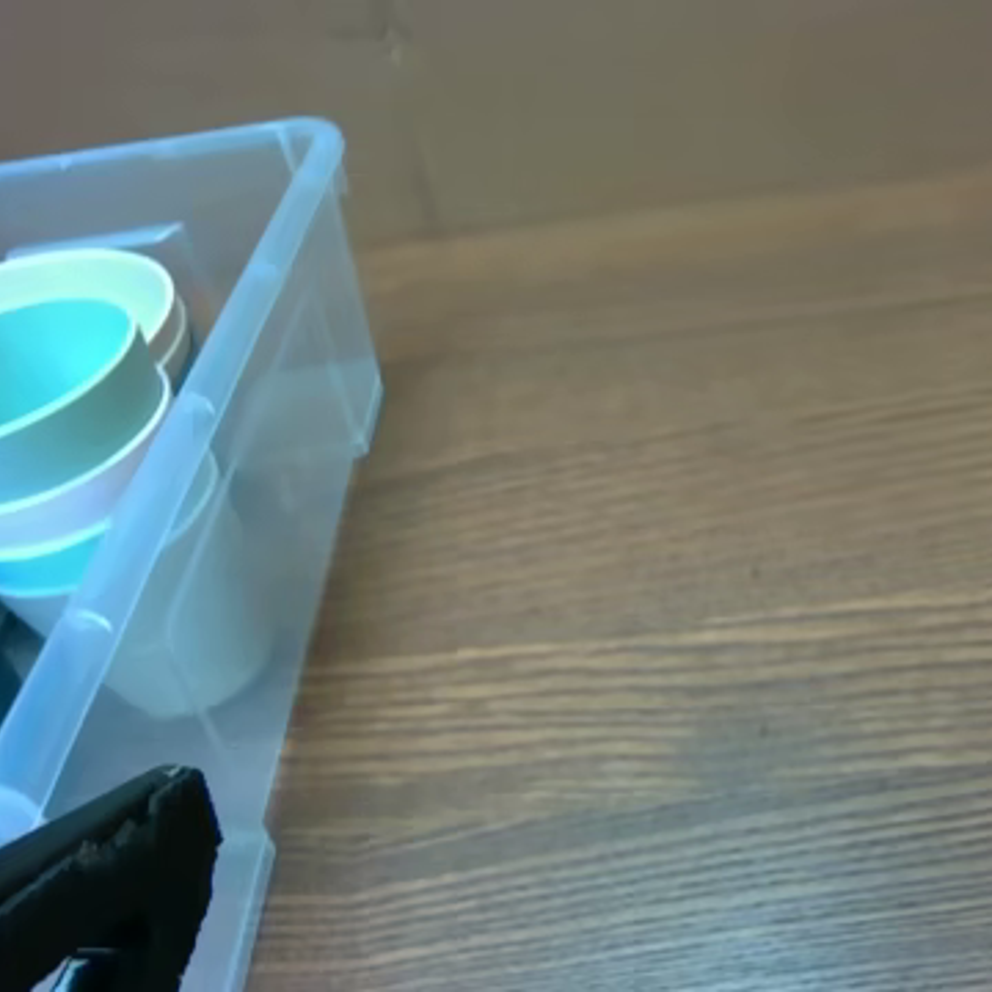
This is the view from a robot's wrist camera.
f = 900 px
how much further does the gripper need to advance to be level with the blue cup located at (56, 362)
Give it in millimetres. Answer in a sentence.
Along the tool axis, the blue cup located at (56, 362) sits beyond the tool tip by 229 millimetres.
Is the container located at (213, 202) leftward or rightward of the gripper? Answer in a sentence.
To grasp the container located at (213, 202), the jaws have to slide left.
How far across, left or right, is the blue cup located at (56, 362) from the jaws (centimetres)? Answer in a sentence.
The arm's lateral step to align the jaws with the blue cup located at (56, 362) is 20.1 centimetres left.
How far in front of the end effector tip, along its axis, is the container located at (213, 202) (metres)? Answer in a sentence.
Along the gripper's pointing direction, the container located at (213, 202) lies ahead of the fingertips by 0.382 metres.
